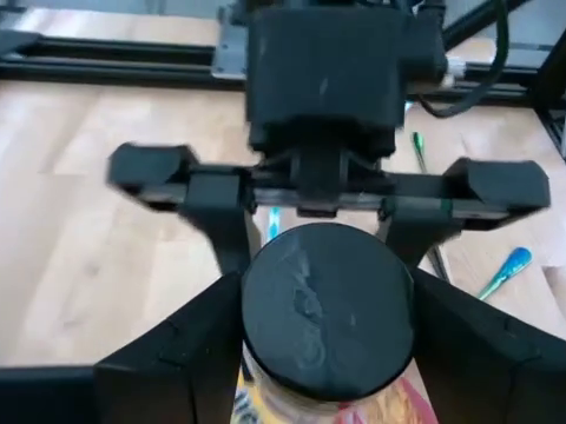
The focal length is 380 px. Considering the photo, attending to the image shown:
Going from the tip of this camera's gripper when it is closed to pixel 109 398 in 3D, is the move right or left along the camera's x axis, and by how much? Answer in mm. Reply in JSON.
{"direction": "left", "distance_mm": 29}

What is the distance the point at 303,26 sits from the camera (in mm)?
113

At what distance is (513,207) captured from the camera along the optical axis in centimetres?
14.6

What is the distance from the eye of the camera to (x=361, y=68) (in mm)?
112

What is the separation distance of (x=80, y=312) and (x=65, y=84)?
1.048ft

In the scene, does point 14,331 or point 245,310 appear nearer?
point 245,310

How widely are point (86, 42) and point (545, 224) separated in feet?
1.976

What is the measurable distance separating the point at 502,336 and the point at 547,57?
22.32 inches

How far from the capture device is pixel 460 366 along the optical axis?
0.239 feet

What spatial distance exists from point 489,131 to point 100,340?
1.604 feet

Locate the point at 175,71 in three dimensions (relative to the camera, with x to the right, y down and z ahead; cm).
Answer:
(-13.8, -18.0, 48.9)

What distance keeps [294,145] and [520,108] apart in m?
0.500

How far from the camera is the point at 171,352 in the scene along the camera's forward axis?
62mm

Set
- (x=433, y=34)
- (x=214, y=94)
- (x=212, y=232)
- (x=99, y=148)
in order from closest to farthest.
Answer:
(x=433, y=34) < (x=212, y=232) < (x=99, y=148) < (x=214, y=94)

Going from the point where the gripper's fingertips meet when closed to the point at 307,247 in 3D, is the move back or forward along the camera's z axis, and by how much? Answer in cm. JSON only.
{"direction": "back", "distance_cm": 2.2}

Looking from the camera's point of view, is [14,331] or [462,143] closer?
[14,331]

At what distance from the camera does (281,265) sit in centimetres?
8.5

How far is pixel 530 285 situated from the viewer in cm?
35.3

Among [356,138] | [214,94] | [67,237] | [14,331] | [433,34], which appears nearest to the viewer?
[433,34]

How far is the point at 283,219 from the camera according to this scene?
37.6cm

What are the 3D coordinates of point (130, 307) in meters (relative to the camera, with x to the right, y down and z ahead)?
(-0.127, 0.080, 0.317)

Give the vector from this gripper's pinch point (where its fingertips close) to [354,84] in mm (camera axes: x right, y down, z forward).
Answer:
(10, -58, 3)

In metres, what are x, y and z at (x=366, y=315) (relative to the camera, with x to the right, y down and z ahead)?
(0.018, 0.022, 0.080)

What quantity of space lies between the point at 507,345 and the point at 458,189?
108 millimetres

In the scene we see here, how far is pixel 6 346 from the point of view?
0.293m

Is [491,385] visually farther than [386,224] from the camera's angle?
No

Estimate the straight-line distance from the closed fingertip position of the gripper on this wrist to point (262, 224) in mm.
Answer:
264
